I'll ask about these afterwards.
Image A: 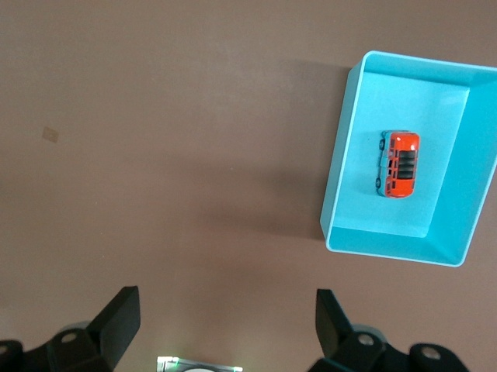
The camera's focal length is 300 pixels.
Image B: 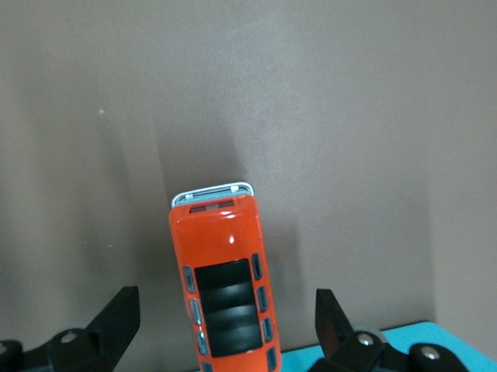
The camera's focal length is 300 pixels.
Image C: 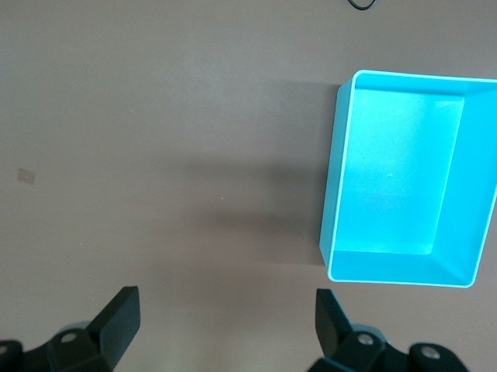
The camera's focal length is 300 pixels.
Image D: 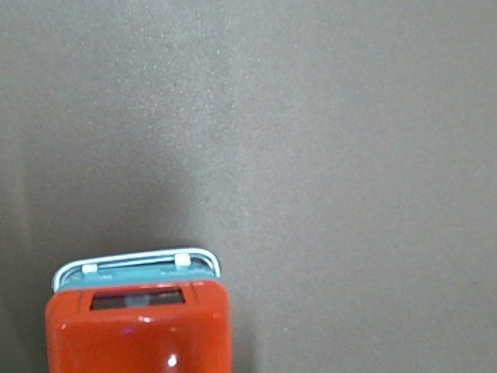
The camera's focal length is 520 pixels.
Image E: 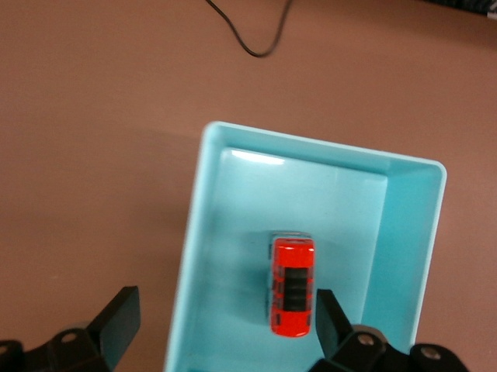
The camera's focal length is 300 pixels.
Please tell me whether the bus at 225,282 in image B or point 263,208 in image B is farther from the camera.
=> Point 263,208 in image B.
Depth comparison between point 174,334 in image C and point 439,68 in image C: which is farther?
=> Point 174,334 in image C.
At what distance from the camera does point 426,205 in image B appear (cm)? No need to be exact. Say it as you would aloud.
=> Twenty-two centimetres.
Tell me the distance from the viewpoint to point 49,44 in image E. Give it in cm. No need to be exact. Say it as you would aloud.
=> Thirty-eight centimetres.
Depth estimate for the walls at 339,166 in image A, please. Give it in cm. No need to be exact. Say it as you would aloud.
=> Forty-nine centimetres.
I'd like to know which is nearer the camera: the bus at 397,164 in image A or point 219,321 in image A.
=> The bus at 397,164 in image A.
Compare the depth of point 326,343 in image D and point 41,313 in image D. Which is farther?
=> Point 326,343 in image D.
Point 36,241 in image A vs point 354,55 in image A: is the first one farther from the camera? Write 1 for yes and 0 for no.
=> 1
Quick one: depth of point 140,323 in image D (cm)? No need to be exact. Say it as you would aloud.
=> Twelve centimetres.
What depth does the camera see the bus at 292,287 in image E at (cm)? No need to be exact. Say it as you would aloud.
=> Thirty-three centimetres.
